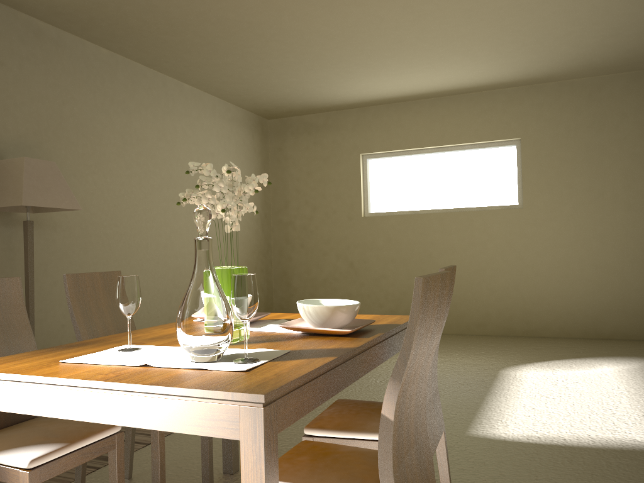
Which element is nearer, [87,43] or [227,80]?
[87,43]

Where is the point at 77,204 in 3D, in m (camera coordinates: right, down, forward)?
(-1.78, -0.27, 4.05)

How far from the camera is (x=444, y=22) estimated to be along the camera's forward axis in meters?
4.72

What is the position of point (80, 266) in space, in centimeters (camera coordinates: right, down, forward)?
(-206, 21, 475)

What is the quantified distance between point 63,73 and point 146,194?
4.44 feet

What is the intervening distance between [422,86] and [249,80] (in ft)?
6.64

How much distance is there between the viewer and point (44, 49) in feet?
14.7

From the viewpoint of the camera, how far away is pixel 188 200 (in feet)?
6.00

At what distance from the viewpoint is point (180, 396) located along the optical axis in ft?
4.09

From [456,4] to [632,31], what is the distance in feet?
6.14

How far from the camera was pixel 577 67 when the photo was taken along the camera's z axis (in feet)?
19.8

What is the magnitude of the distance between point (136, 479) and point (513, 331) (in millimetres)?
5102

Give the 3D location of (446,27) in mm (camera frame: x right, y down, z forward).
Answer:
(1081, -1854, 4829)

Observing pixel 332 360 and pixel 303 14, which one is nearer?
pixel 332 360

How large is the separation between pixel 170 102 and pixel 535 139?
421 cm

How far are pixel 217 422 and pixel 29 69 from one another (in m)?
4.14

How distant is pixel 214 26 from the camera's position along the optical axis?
15.3ft

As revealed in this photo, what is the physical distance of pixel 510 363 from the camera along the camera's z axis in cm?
515

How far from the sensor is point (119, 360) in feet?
5.16

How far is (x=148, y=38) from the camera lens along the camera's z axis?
4.88 meters

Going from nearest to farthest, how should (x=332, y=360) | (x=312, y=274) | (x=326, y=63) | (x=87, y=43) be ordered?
1. (x=332, y=360)
2. (x=87, y=43)
3. (x=326, y=63)
4. (x=312, y=274)

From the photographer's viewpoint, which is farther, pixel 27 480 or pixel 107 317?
pixel 107 317

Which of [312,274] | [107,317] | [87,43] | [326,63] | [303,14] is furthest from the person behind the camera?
[312,274]
